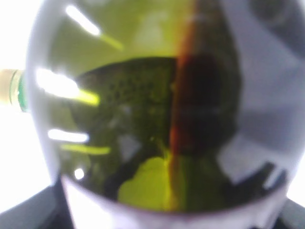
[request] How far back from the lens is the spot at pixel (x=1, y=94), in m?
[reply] Maybe 0.333 m.
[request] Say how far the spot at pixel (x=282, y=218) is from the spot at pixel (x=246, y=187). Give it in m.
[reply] Somewhere around 0.022 m.
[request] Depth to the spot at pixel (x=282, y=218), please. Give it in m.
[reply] 0.066 m or so.
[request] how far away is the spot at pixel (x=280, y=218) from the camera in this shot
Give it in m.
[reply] The camera is 0.066 m from the spot at pixel (x=280, y=218).
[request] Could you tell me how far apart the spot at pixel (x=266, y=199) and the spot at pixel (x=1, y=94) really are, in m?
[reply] The distance is about 0.362 m.
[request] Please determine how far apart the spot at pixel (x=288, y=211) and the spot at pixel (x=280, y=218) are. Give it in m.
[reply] Around 0.007 m.
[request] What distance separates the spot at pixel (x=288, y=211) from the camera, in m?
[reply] Approximately 0.071 m.
